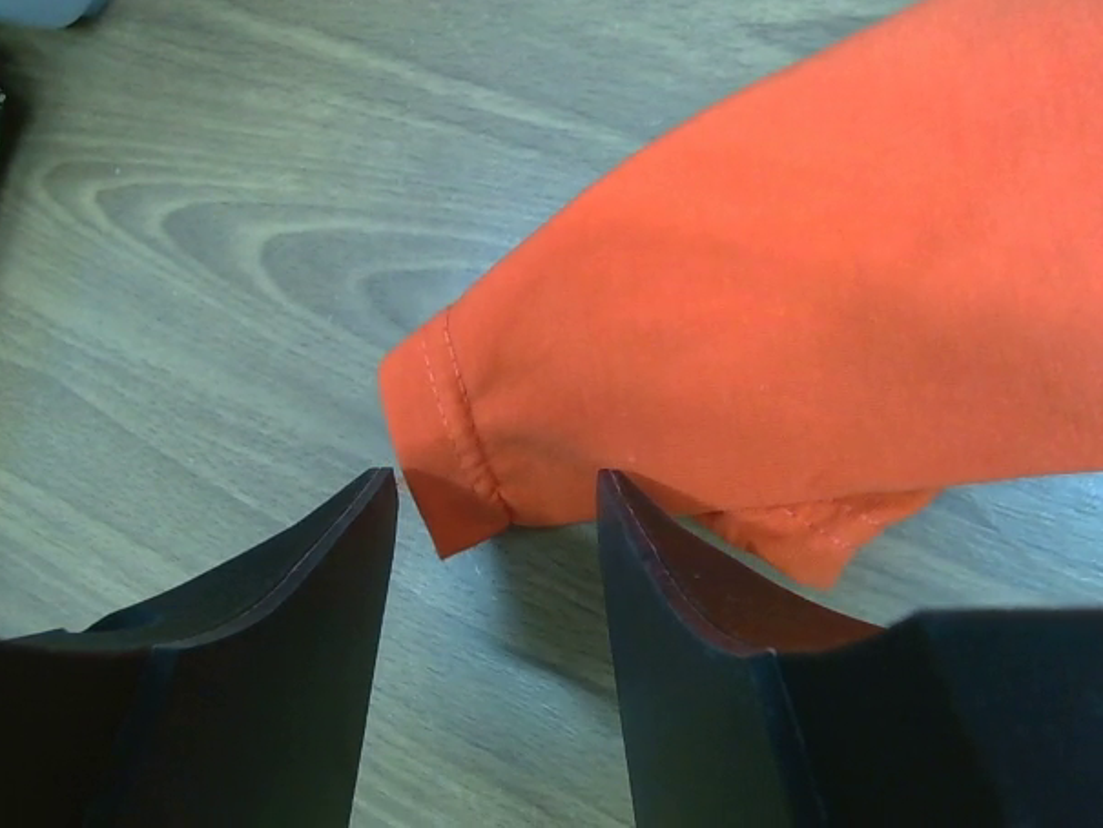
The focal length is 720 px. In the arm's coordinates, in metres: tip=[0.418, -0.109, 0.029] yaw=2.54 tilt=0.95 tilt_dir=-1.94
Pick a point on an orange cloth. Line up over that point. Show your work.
Orange cloth: pixel (830, 294)
Going straight down, the gripper lands at: (502, 486)
Error right in the image ~ 0.066 m
Error up in the image ~ 0.037 m
Image right, in the arm's axes = (cos(yaw), sin(yaw)) = (cos(2.54), sin(2.54)) = (-0.824, 0.566)
Image up, in the arm's axes = (-sin(yaw), cos(yaw)) = (-0.566, -0.824)
Move = error right * image right + error up * image up = 0.066 * (-0.824, 0.566) + 0.037 * (-0.566, -0.824) = (-0.075, 0.007) m
Goal = tip + move = (0.418, -0.109) + (-0.075, 0.007) = (0.343, -0.102) m
Distance to move = sqrt((-0.075)**2 + 0.007**2) = 0.075 m
Lined up to begin with (within 0.02 m)? 0.075 >= 0.02, so no
